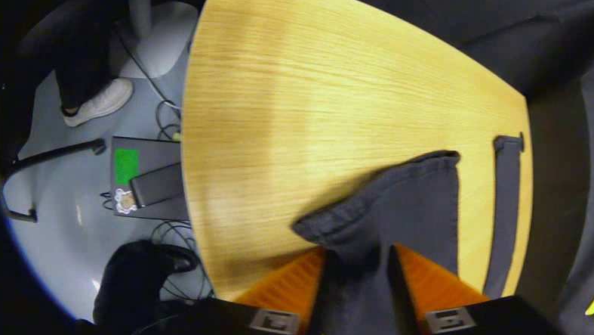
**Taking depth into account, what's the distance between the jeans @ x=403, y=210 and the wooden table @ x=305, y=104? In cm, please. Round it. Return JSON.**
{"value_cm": 12}

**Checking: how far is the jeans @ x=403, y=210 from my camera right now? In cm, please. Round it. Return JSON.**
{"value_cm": 17}

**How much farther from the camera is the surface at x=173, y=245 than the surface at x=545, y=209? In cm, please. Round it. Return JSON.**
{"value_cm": 38}

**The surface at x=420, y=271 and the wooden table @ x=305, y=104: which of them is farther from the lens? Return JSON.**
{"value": "wooden table @ x=305, y=104"}

